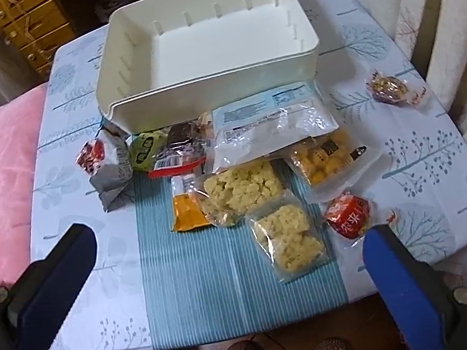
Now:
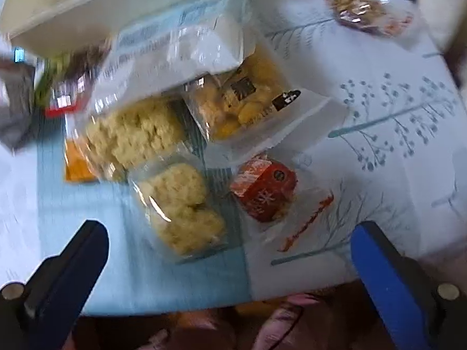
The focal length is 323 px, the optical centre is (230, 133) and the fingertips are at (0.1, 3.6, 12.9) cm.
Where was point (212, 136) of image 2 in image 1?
[310, 182]
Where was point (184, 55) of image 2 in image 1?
[291, 125]
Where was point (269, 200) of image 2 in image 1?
[356, 220]
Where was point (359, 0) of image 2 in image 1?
[390, 82]
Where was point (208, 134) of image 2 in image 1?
[308, 181]
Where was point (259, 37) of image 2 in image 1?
[335, 112]
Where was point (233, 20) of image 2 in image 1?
[319, 100]
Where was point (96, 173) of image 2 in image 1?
[211, 220]
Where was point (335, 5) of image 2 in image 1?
[374, 87]
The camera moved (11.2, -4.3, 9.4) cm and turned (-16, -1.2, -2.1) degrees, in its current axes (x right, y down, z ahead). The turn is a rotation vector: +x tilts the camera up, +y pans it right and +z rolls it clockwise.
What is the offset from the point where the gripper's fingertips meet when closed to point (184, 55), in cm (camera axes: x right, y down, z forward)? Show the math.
Match in image 1: (291, 125)
Lens distortion: small
Without the rotation = (291, 125) rotated by (16, 1.2, 2.1) degrees = (303, 34)
Disparity in x = 303 − 184 = 119 px
Pixels from centre = 303 − 230 = 73 px
Depth = (focal length × move right − pixels from centre × move ahead) / disparity = (323 × 11.2 − 73 × 9.4) / 119 = (3617.6 − 686.2) / 119 = 2931.4 / 119 = 24.6 cm
Right of the camera ≈ -3.6 cm
Down from the camera ≈ -6.2 cm
Offset = (right, down, depth) − fingertips = (-3.6, -6.2, 24.6) − (0.1, 3.6, 12.9) = (-3.7, -9.8, 11.7) cm
Would closing now pinch that exact spot? no
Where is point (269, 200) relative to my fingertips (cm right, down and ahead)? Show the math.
Match in image 1: (356, 220)
Lens distortion: too large to triangulate
Depth by eye ≈ 23.9 cm
Right of the camera = (x − centre x) × depth / focal length = (269 − 230) × 23.9 / 323 = 2.9 cm
Down from the camera = (y − centre y) × depth / focal length = (200 − 133) × 23.9 / 323 = 5.0 cm
Offset = (right, down, depth) − fingertips = (2.9, 5.0, 23.9) − (0.1, 3.6, 12.9) = (2.8, 1.4, 11.0) cm
Would closing now pinch that exact spot? no
